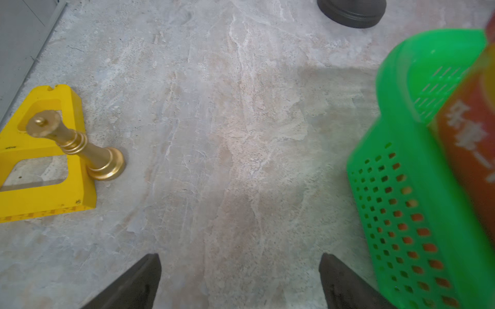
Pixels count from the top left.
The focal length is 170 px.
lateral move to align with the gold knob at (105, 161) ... 115 millimetres to the left.
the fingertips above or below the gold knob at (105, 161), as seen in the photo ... Below.
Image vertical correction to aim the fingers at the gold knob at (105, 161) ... Up.
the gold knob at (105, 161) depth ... 147 millimetres.
